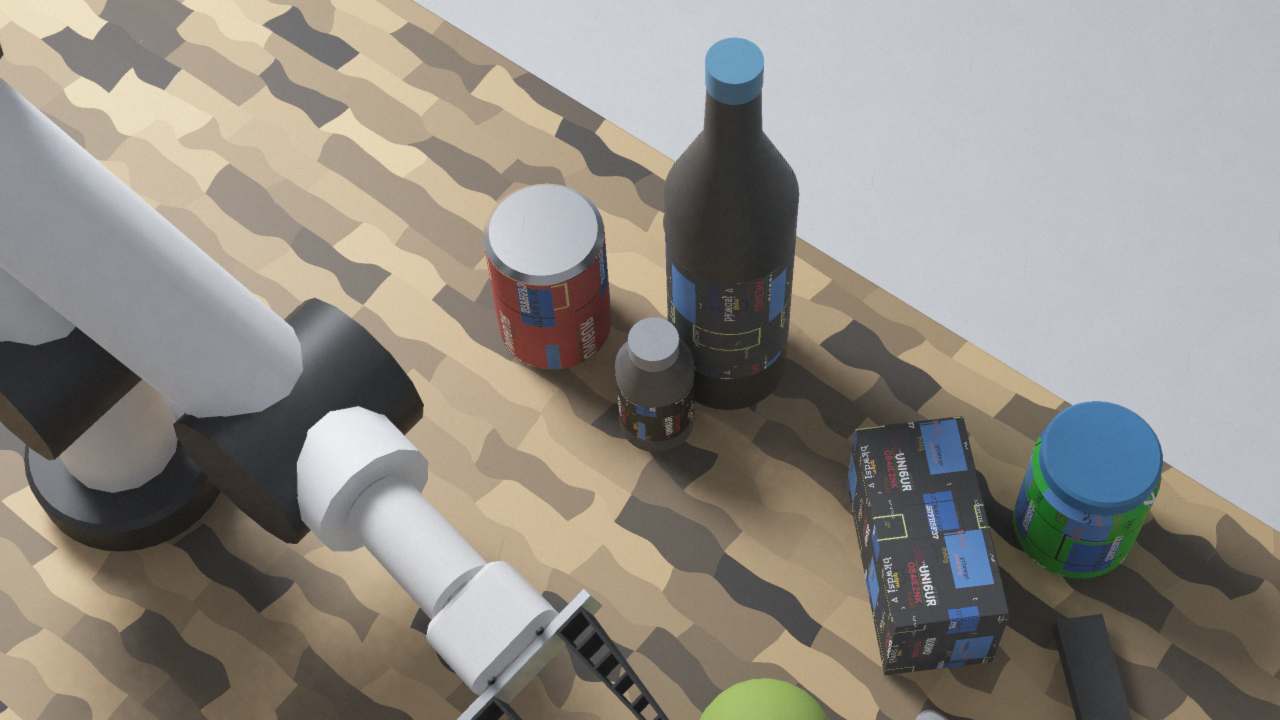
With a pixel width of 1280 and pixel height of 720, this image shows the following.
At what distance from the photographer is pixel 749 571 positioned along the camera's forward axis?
1.12 m

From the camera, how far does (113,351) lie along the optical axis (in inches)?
37.44

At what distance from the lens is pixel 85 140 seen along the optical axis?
4.266 ft

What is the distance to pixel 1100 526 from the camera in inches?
41.05

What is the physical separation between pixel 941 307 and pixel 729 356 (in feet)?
3.21

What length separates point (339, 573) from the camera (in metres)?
1.13

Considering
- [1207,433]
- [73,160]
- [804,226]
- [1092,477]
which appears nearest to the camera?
[73,160]

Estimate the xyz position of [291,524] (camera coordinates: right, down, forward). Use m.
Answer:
(-0.185, 0.087, 0.978)

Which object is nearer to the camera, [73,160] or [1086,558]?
[73,160]

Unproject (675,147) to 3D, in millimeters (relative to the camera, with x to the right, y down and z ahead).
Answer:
(42, -250, 2176)

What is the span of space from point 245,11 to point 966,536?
66.8 cm

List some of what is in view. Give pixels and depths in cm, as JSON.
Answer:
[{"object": "box", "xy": [925, 546], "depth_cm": 104.5}, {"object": "bottle", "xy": [655, 386], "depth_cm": 109.9}]

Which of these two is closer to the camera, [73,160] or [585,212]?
[73,160]

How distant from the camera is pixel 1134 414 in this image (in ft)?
3.46

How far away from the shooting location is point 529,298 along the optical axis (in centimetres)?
111.8

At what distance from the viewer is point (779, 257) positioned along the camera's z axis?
3.427ft

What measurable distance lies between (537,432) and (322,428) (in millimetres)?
225

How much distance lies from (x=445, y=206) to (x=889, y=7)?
115.0cm
